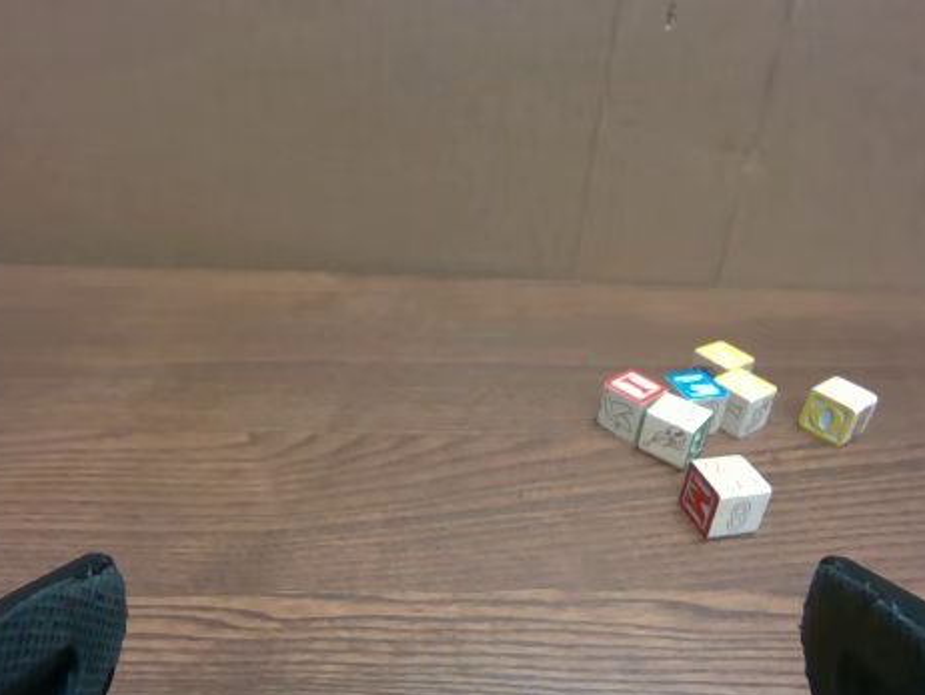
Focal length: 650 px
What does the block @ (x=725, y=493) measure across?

4.6 centimetres

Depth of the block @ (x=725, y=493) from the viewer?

32.5 centimetres

